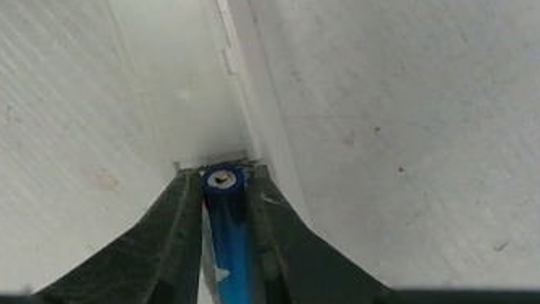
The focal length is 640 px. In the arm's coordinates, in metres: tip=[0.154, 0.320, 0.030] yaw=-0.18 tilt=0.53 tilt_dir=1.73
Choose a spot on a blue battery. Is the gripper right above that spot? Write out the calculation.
Blue battery: at (225, 178)
Where the gripper would land: (221, 191)
Offset right in the image ≈ 0.001 m
Offset up in the image ≈ 0.004 m
Image right, in the arm's axes = (cos(yaw), sin(yaw)) = (cos(-0.18), sin(-0.18)) = (0.984, -0.179)
Image up, in the arm's axes = (-sin(yaw), cos(yaw)) = (0.179, 0.984)
Move = offset right * image right + offset up * image up = 0.001 * (0.984, -0.179) + 0.004 * (0.179, 0.984) = (0.002, 0.004) m
Goal = tip + move = (0.154, 0.320) + (0.002, 0.004) = (0.156, 0.324) m
Distance to move = sqrt(0.002^2 + 0.004^2) = 0.004 m
Lined up (within 0.02 m)? 0.004 < 0.02, so yes
